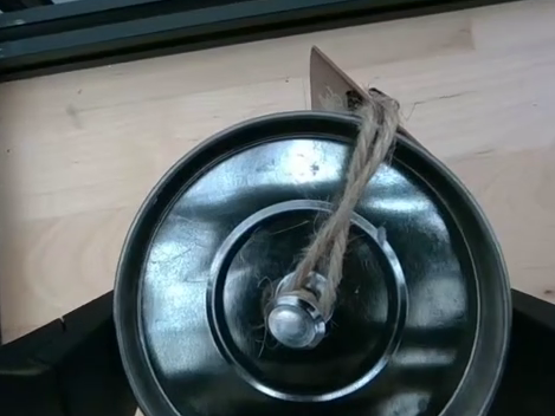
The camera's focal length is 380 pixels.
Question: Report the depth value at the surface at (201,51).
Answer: 6.4 inches.

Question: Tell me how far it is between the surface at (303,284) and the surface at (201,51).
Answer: 4.8 inches.

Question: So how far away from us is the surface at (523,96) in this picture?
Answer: 6.1 inches.

